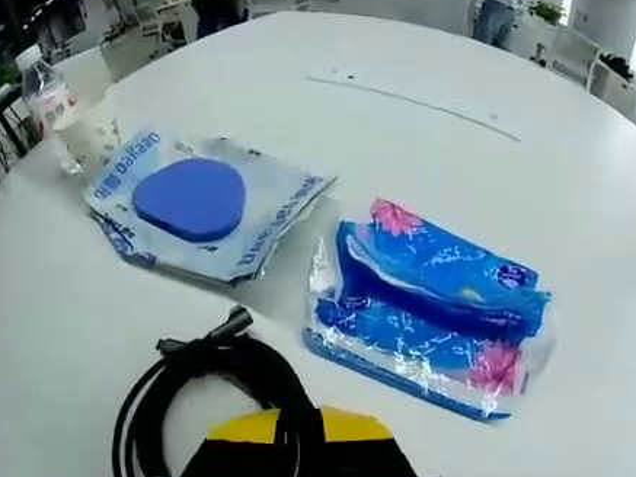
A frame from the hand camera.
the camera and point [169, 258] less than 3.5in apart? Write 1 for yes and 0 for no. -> 0
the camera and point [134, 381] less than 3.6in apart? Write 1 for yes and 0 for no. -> 0
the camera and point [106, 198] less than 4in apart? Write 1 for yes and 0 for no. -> 0
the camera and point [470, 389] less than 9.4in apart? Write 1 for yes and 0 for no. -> 1
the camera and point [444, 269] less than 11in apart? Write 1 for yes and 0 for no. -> 1
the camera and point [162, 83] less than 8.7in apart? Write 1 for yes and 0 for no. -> 0
